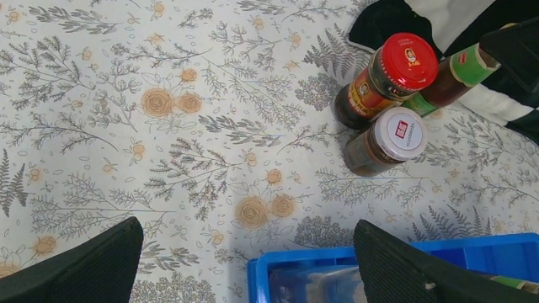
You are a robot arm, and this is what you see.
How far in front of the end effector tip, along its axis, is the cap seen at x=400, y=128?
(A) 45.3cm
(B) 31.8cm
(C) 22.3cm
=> C
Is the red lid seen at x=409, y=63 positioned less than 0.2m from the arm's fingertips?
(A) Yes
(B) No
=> B
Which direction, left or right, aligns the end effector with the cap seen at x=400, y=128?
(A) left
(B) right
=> B
